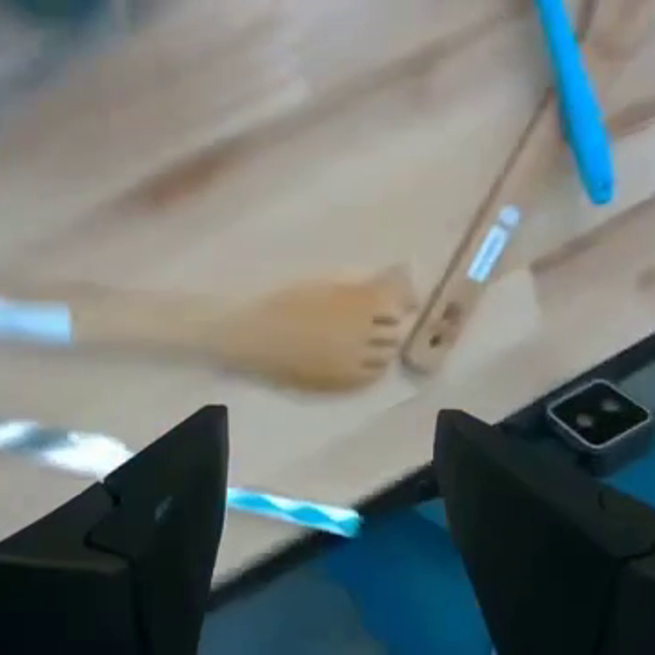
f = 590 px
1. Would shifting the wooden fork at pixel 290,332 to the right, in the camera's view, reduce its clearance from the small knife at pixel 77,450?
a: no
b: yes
a
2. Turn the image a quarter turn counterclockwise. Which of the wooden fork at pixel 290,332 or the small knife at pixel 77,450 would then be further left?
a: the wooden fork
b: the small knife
a
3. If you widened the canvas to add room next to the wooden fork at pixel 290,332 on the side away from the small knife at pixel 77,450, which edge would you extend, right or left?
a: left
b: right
b
